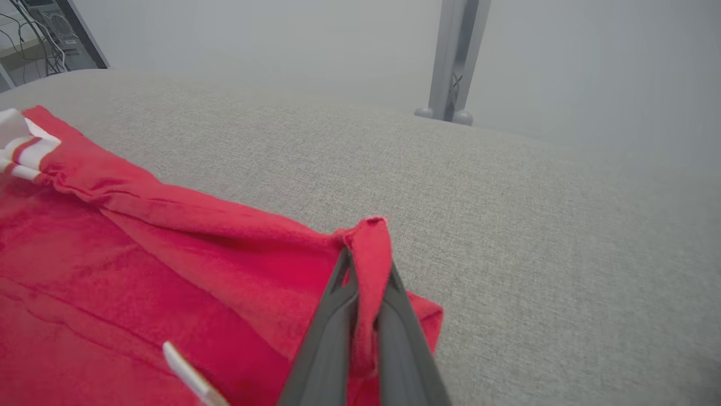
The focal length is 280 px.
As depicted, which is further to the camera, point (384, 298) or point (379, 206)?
point (379, 206)

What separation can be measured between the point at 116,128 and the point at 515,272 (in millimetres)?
387

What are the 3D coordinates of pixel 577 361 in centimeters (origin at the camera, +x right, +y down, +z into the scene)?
(10.0, 6.3, 12.2)

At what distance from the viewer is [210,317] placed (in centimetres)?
13.0

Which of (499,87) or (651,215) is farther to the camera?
(499,87)

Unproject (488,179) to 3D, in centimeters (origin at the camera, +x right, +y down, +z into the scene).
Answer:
(10.1, -3.4, 21.6)

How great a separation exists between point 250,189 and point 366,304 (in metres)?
0.160

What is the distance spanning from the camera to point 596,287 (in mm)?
149

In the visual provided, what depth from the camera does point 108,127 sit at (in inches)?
11.37

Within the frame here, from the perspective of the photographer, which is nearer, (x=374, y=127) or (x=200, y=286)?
(x=200, y=286)

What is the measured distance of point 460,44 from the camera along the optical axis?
0.482 metres

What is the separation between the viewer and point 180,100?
1.099 feet

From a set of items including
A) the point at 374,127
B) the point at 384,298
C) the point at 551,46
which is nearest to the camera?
the point at 384,298

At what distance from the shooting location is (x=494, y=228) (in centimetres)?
17.8

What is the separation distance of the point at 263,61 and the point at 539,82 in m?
0.576

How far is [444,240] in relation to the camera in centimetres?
17.1

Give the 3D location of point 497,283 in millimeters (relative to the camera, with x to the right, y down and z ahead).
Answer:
(76, 33, 150)

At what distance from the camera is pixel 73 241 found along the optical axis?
0.162 meters

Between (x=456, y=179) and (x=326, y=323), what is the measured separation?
7.02 inches

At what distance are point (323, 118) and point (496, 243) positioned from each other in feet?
0.689

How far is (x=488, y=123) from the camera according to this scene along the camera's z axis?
1.794 feet

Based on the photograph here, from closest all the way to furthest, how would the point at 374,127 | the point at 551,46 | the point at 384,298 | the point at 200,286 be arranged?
the point at 384,298, the point at 200,286, the point at 374,127, the point at 551,46

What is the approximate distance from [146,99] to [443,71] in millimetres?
476
